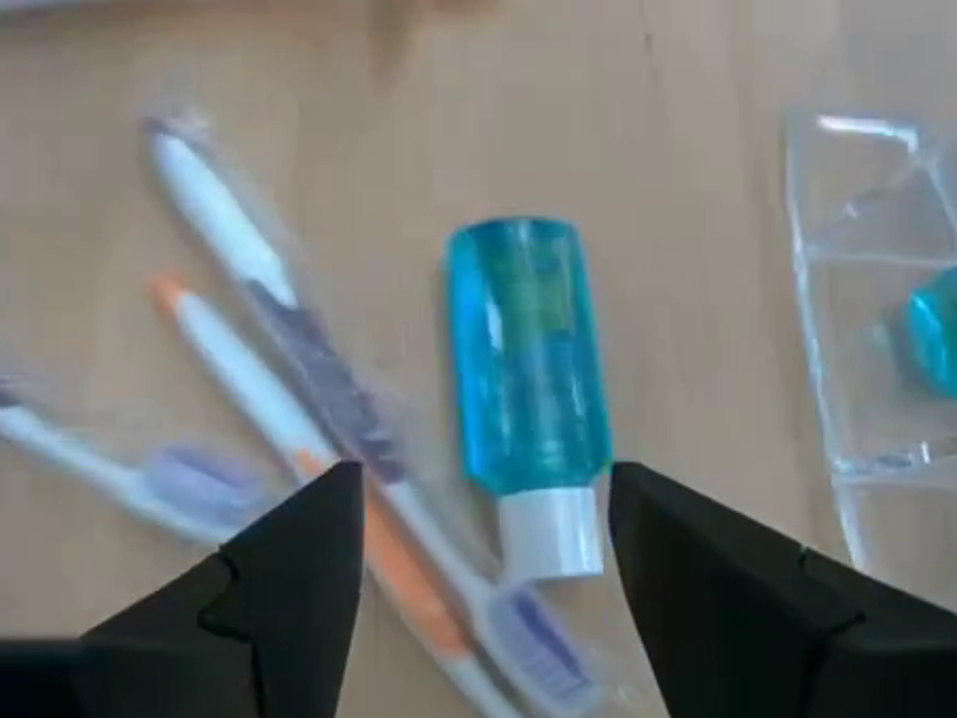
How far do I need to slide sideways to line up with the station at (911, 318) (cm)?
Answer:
12.9cm right
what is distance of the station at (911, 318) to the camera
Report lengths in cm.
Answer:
19.9cm
